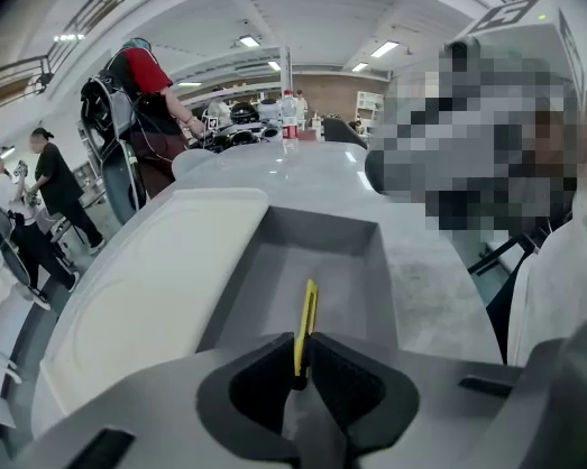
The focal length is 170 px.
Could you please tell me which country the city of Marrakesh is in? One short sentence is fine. Marrakesh is in Morocco.
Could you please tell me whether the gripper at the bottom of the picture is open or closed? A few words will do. Closed, or nearly so
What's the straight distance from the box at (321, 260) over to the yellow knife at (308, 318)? 7.6 cm
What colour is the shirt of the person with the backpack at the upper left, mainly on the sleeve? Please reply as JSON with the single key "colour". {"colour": "red"}
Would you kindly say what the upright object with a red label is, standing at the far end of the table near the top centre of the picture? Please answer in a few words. A plastic bottle
